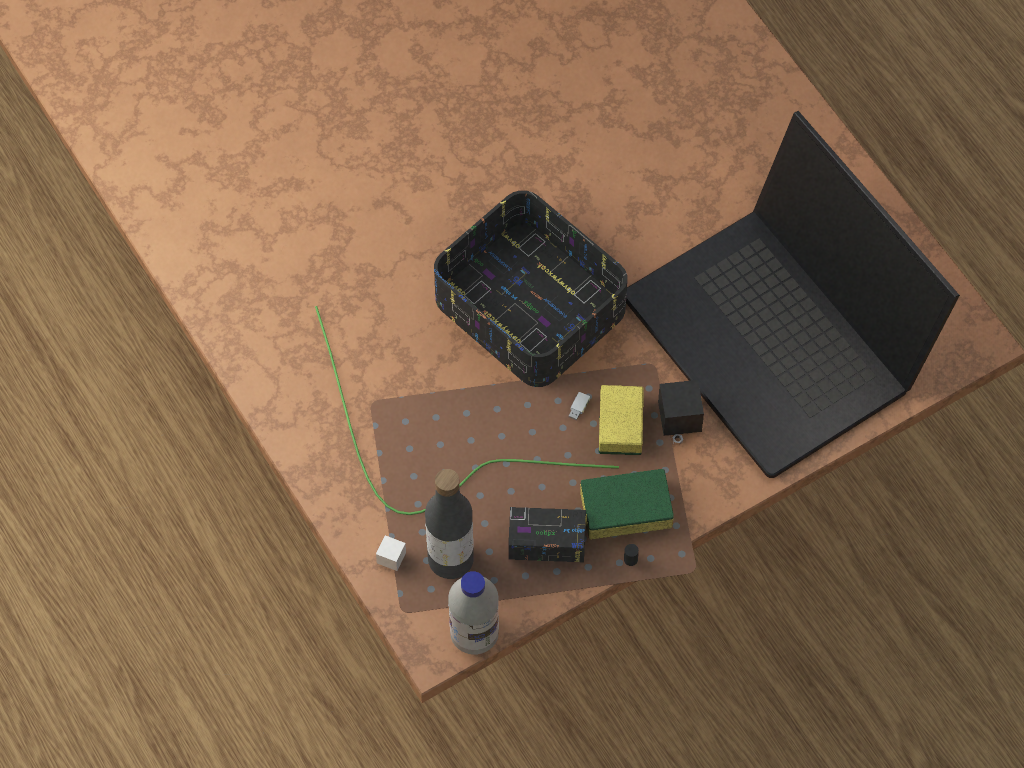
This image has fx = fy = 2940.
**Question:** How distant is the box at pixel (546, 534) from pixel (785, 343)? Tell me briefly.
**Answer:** roughly 0.44 metres

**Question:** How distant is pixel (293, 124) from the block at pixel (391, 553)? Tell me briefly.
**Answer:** roughly 0.70 metres

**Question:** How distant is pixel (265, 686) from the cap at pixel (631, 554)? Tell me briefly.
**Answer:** roughly 0.90 metres

